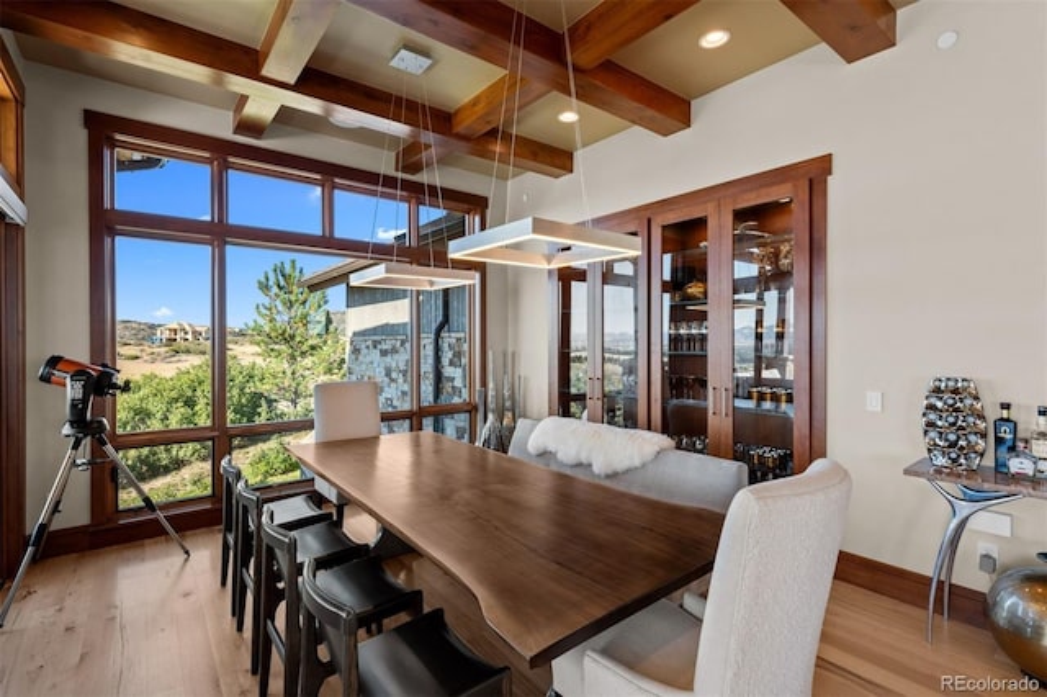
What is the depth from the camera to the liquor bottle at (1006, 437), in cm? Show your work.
Opposite edges: (1004, 402), (1004, 472)
Real size parallel to the image plane ≈ 33.1 cm
Size in the image = 472 - 402 = 70 px
Focal length ≈ 500 px
Depth = focal length · real size / size in the image = 500 · 33.1 / 70 = 236.4 cm
